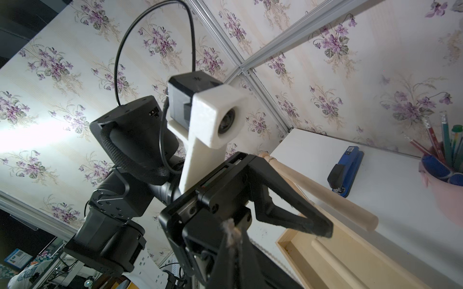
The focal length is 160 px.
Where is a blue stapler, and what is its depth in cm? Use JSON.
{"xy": [341, 177], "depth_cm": 43.2}
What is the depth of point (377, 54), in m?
0.327
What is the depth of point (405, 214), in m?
0.333
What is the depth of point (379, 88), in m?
0.370
